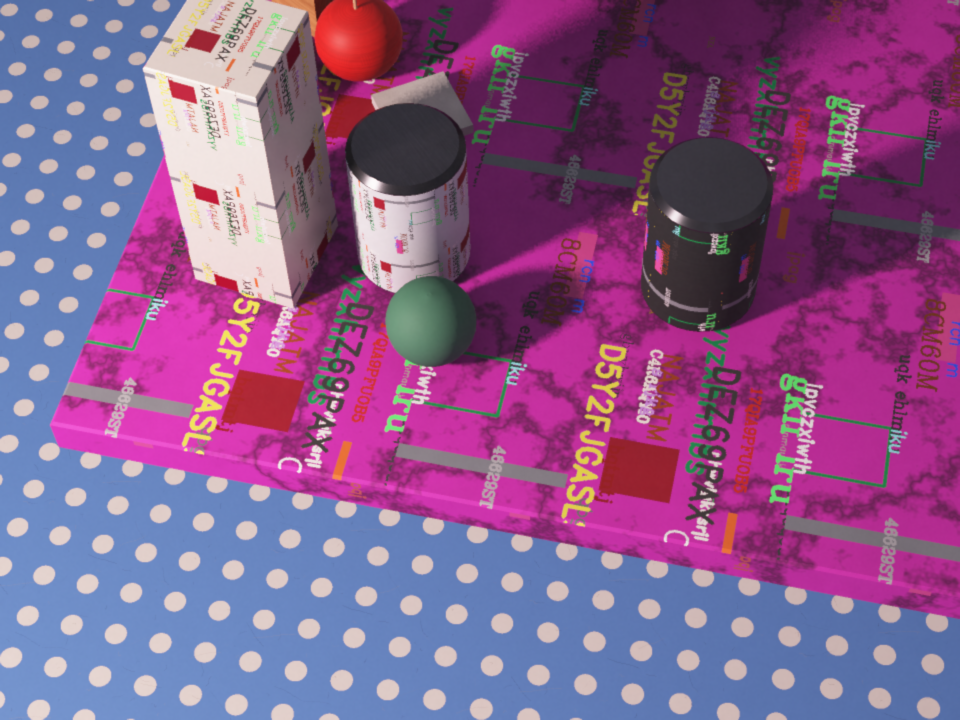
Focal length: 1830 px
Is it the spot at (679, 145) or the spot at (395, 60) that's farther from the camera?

It would be the spot at (395, 60).

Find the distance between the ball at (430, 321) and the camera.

About 111.2 centimeters.

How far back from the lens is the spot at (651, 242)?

Close to 112.2 centimeters.

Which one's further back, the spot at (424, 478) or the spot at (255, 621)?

The spot at (255, 621) is further.

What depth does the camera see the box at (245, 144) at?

I'd say 105.5 centimeters.

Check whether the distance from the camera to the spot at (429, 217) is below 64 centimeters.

no

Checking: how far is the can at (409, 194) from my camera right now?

Around 109.7 centimeters.

